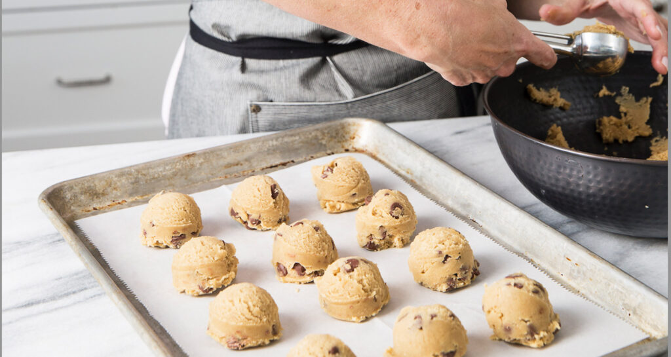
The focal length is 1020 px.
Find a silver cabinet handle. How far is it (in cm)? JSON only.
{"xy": [83, 82], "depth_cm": 168.9}
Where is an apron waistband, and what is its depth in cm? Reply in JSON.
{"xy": [270, 46], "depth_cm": 105.5}
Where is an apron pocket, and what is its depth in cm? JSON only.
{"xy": [367, 105], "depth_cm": 108.1}
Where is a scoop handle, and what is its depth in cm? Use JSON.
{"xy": [559, 46], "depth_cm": 91.2}
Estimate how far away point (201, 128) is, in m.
1.131
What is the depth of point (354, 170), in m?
0.944
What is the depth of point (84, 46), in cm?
167.2
